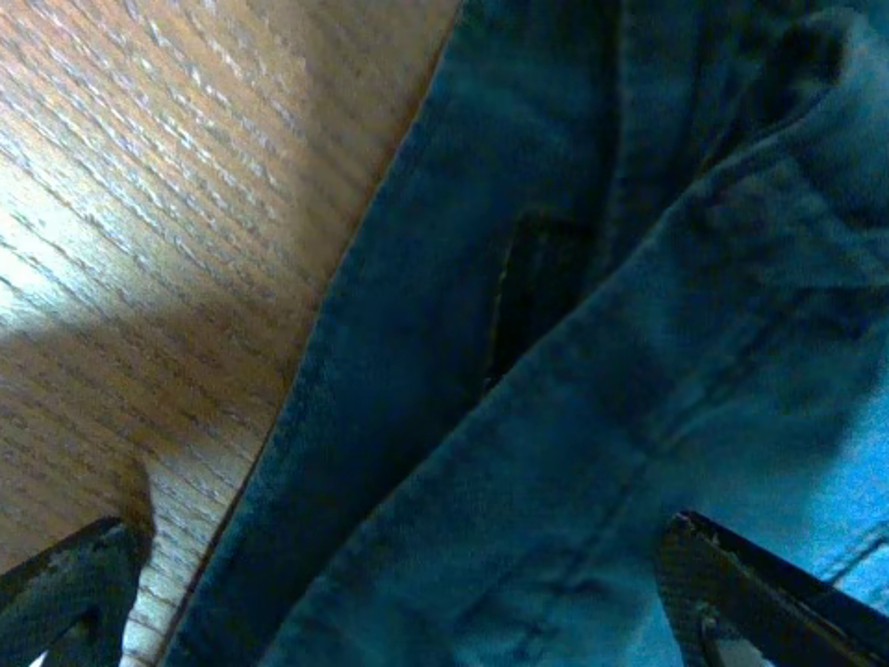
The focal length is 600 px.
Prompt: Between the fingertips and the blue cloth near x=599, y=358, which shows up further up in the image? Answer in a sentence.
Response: The blue cloth near x=599, y=358 is further up in the image.

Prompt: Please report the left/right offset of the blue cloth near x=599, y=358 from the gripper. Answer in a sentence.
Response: The lateral shift required before the jaws line up with the blue cloth near x=599, y=358 is 3.6 cm to the right.

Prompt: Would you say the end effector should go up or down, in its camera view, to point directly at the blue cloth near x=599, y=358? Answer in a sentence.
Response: Judging by the wrist camera, the tool tip reaches alignment with the blue cloth near x=599, y=358 by moving up.

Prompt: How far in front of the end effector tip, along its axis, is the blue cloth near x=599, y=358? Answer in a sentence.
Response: Ignoring sideways offset, the blue cloth near x=599, y=358 is ahead of the fingertips along the gripper's axis by 2.4 cm.

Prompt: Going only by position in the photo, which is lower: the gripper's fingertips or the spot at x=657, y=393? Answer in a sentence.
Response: In the photo, the gripper's fingertips appear lower than the spot at x=657, y=393.

